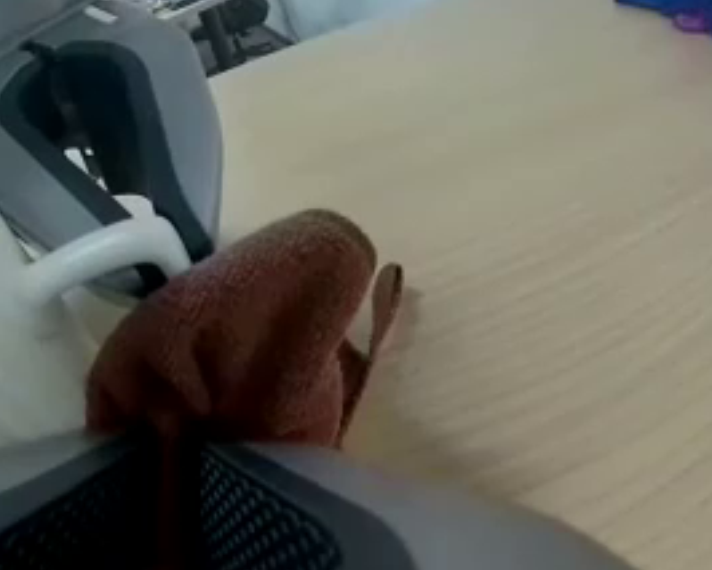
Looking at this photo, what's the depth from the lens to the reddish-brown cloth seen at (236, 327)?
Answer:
0.097 meters
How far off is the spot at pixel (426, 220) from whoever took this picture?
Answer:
0.187 meters
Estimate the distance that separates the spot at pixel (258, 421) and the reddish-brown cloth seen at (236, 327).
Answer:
0.027 meters
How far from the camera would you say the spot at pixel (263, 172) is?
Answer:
0.236 meters
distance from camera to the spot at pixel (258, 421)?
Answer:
0.104 meters
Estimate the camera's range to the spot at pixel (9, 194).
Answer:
0.077 meters
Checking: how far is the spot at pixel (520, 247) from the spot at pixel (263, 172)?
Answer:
0.146 meters
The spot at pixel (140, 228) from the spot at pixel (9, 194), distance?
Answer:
0.045 meters
